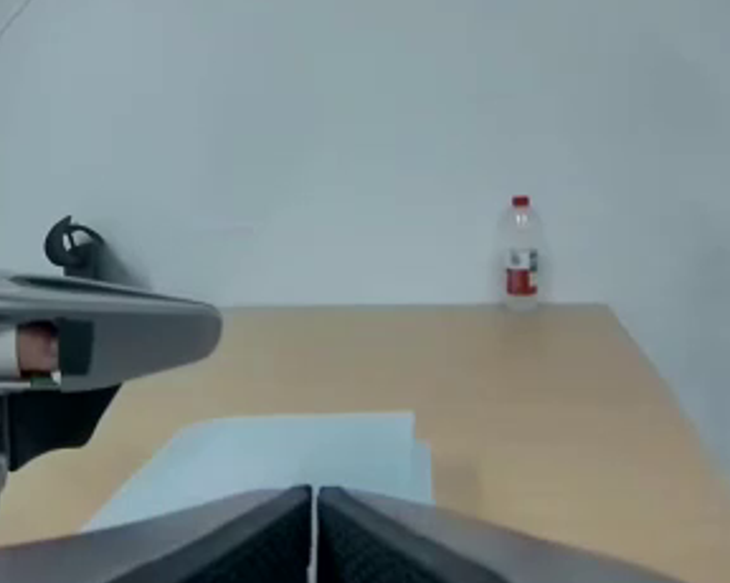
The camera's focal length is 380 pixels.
Quick one: depth of pixel <181, 79> (meters)? Return JSON.
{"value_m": 0.904}
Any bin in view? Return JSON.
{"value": false}
Find the depth of the bottle. Measure in meters. Return JSON.
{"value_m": 0.737}
What's the distance to pixel <221, 62> from the camera position (meters)? Return JSON.
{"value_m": 0.857}
